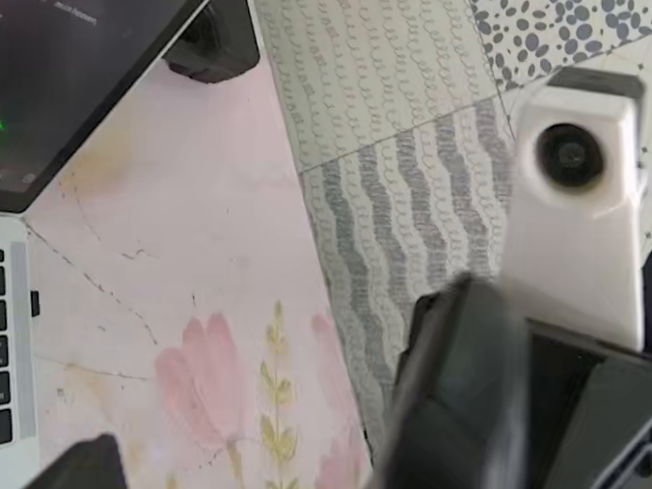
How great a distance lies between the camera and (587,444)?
0.166 metres

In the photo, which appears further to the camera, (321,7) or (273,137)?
(321,7)

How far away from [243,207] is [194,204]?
0.081 meters

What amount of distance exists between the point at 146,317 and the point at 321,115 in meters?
0.439

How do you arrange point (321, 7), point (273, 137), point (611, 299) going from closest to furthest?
point (611, 299) < point (273, 137) < point (321, 7)

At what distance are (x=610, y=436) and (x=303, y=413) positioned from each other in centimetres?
55.6

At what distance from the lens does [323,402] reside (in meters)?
0.746

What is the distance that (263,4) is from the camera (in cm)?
92.7

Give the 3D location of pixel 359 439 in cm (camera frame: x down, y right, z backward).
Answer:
(19.8, 4.6, -79.6)

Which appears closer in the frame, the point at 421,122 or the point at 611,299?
the point at 611,299

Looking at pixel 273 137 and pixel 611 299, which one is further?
pixel 273 137

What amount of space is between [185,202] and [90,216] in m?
0.113

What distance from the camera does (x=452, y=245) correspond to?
830 mm

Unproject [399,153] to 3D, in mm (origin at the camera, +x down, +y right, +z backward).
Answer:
(-116, 101, -853)

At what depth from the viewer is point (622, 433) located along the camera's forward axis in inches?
6.63

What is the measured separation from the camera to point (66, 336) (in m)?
0.470

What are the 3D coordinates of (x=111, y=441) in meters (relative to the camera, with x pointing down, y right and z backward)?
(0.026, -0.030, -0.110)

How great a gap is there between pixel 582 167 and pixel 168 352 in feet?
1.386

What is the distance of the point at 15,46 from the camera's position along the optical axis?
1.128ft

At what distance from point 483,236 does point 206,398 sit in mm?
391

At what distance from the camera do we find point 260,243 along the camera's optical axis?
707mm

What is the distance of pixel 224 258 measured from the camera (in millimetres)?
645

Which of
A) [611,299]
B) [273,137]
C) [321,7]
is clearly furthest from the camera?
[321,7]
